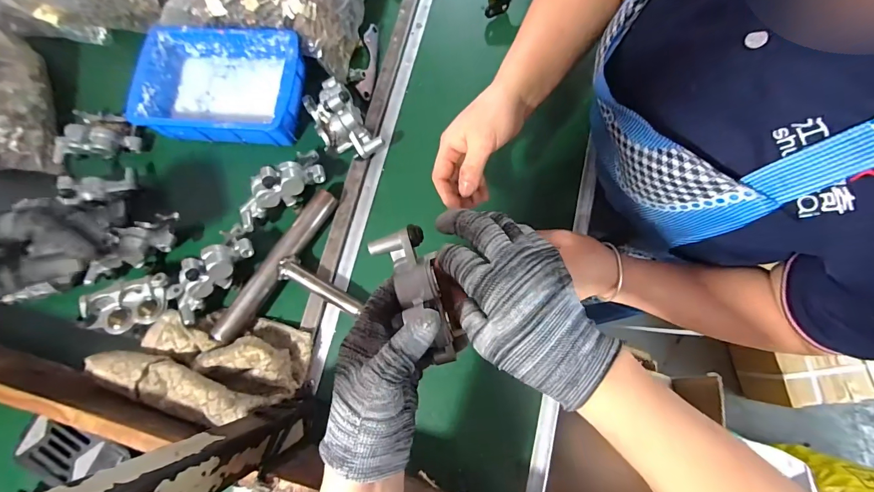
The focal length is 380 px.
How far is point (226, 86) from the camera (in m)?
0.476
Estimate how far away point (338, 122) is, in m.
0.450
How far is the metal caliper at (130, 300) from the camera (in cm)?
43.9
